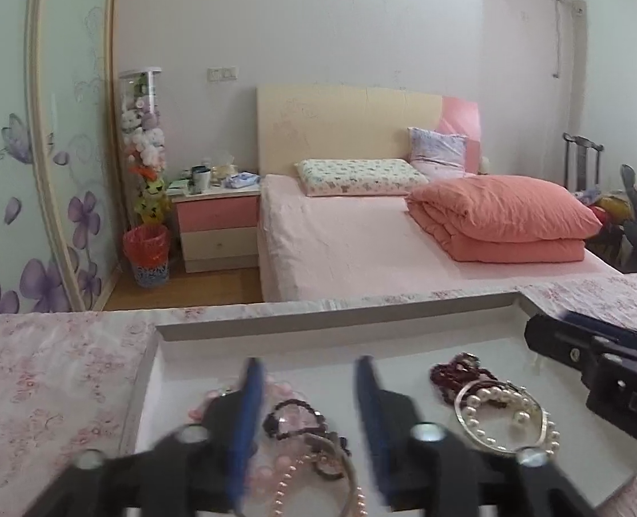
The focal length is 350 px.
What distance is pixel (76, 111) from the camera at (meters)?
=> about 1.30m
Guess how far pixel (515, 411) is from the lens. Measure in meters.
=> about 0.21m
which one closer to camera, pixel (532, 152) or pixel (237, 333)?
=> pixel (237, 333)
Pixel (496, 142) is less than 1m from camera, true? Answer yes or no.
=> no
